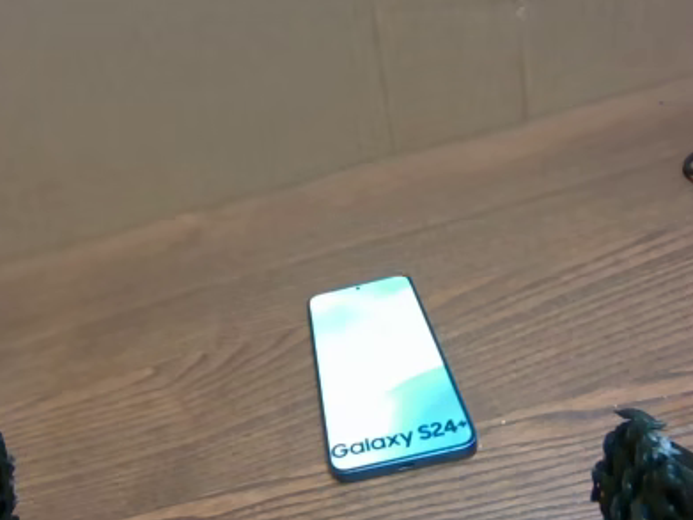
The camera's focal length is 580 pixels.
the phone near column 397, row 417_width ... 0.07 m
